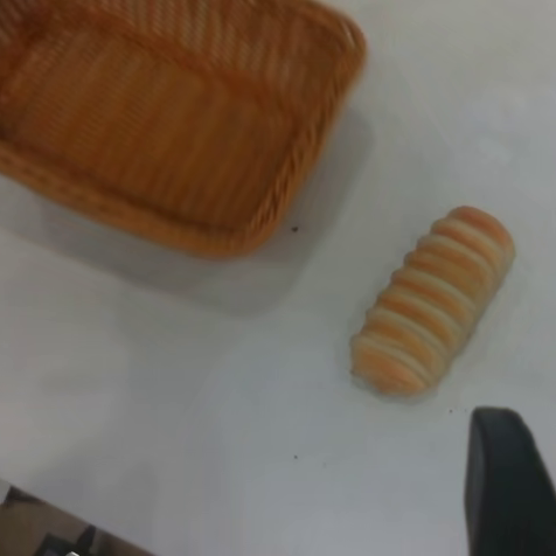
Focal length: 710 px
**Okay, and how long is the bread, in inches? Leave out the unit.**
5.6

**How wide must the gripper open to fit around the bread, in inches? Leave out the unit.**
2.5

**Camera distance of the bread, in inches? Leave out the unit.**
17.8

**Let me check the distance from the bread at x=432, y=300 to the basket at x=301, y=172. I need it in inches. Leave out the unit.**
4.6

